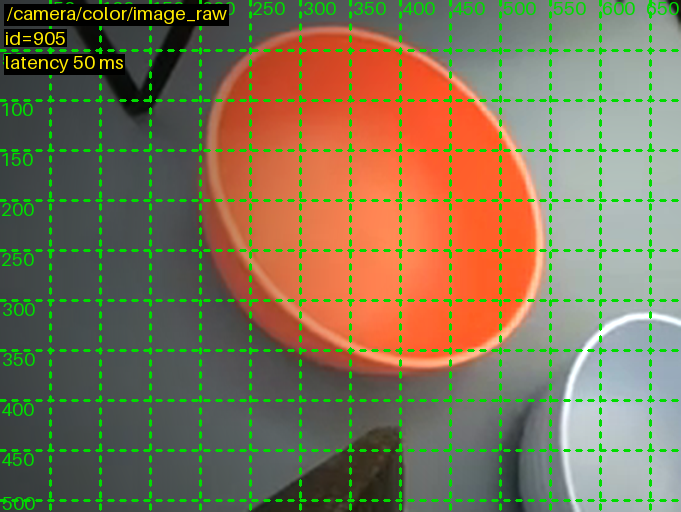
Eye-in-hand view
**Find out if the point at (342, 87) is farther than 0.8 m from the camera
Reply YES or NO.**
NO

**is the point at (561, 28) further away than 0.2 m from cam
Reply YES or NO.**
YES

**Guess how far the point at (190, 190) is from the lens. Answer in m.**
about 0.372 m

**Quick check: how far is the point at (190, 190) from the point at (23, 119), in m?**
about 0.068 m

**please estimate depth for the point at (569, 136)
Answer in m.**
about 0.506 m

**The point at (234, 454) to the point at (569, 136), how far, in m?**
about 0.304 m

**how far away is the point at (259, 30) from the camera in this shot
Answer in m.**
about 0.427 m

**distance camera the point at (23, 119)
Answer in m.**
about 0.352 m

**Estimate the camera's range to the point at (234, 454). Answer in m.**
about 0.330 m

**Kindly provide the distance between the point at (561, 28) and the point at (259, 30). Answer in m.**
about 0.232 m

